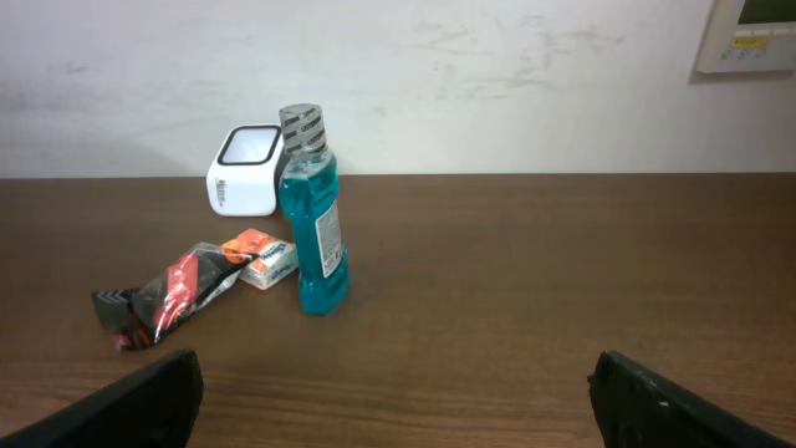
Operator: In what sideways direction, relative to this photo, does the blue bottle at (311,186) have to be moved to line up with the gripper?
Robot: right
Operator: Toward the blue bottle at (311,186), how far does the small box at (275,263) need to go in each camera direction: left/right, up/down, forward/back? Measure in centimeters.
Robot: right: 5.4 / up: 6.6 / back: 9.2
